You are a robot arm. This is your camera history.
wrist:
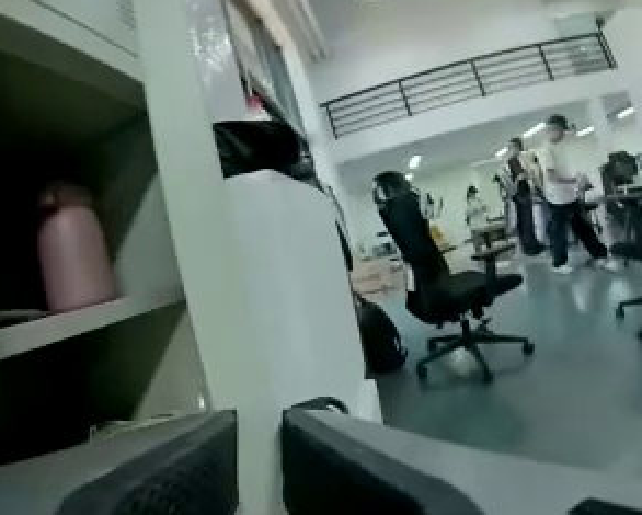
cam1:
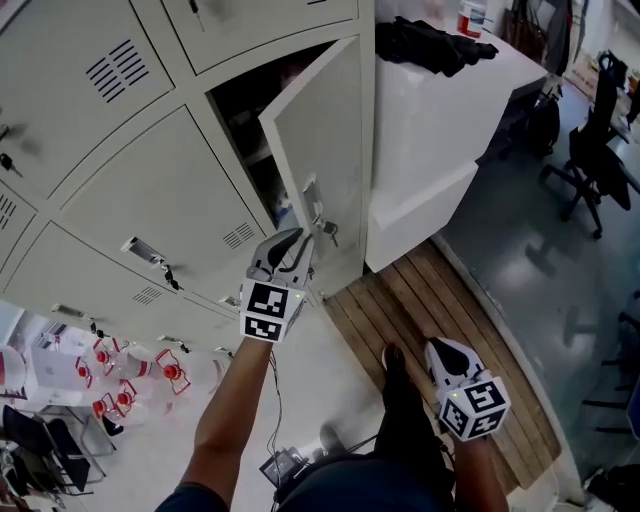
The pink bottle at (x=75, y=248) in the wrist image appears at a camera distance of 0.30 meters.
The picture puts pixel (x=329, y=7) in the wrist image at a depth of 5.78 meters.
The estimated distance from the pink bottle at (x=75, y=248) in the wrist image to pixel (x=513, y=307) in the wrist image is 3.00 meters.
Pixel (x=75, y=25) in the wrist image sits 0.20 meters from the camera.
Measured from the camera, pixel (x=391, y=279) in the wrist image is 4.07 meters away.
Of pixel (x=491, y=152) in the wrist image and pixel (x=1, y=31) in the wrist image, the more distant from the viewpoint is pixel (x=491, y=152) in the wrist image.
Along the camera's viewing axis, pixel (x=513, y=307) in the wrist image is 2.62 meters out.
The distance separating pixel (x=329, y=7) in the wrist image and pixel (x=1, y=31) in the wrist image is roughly 7.47 meters.
